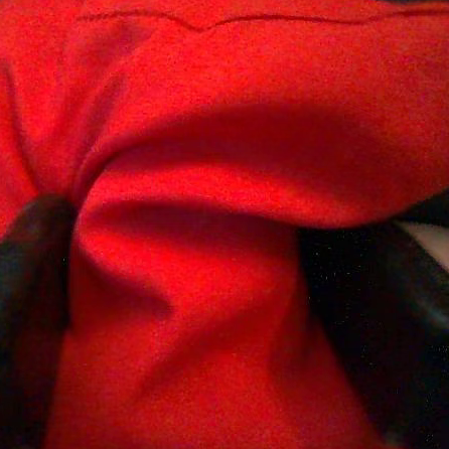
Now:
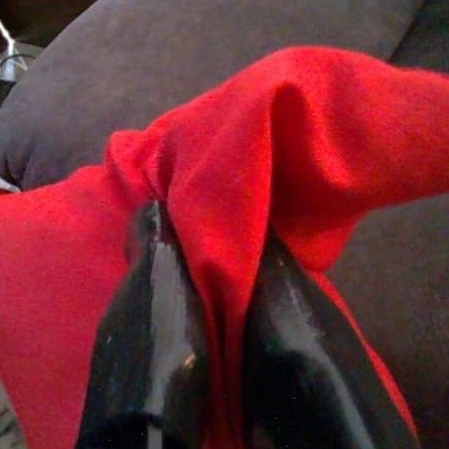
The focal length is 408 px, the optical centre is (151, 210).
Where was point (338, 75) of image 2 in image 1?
moved
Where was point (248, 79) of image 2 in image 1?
moved
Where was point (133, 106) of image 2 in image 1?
out of view
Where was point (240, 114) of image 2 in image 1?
moved
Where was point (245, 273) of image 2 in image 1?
moved
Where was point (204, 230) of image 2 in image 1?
moved
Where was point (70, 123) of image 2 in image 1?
out of view
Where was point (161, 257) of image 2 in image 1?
moved
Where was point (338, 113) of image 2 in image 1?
moved
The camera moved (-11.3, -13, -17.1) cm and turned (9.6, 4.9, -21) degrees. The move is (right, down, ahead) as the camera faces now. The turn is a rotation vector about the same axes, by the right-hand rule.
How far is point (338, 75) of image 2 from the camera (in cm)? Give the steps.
Match in image 1: it moved, so can't triangulate
Depth ≈ 6.8 cm
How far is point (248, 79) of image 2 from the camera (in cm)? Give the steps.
Match in image 1: it moved, so can't triangulate
Depth ≈ 7.1 cm
